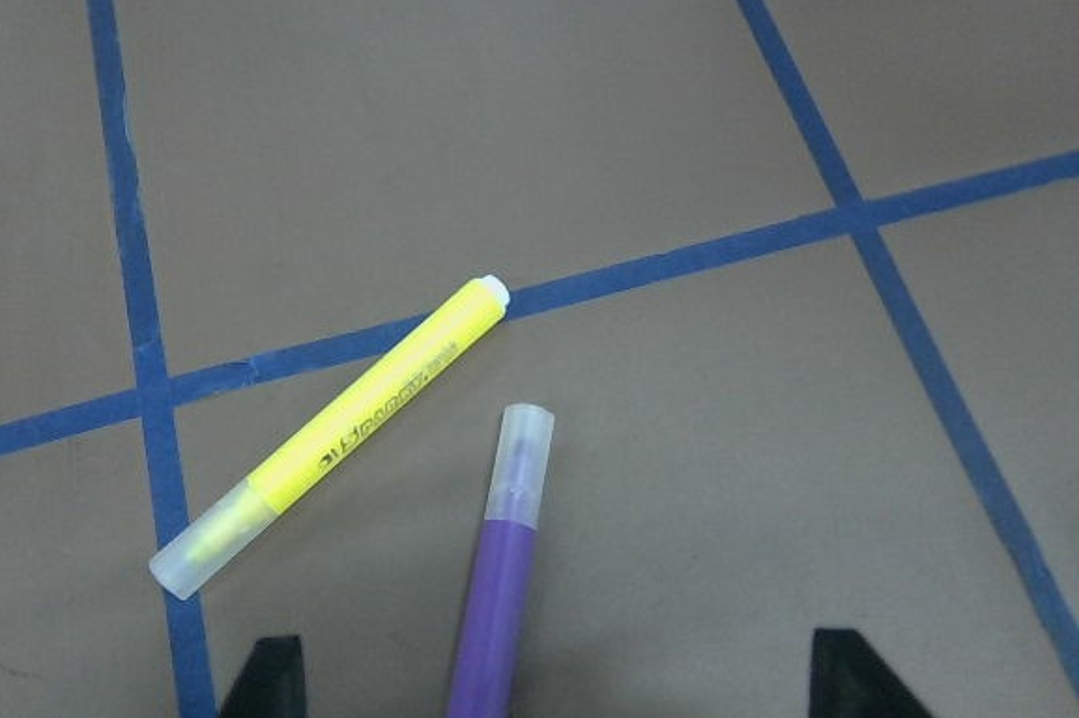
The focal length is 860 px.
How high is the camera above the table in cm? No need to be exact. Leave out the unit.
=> 25
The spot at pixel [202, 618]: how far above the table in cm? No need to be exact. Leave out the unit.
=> 0
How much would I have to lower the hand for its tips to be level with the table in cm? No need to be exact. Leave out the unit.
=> 8
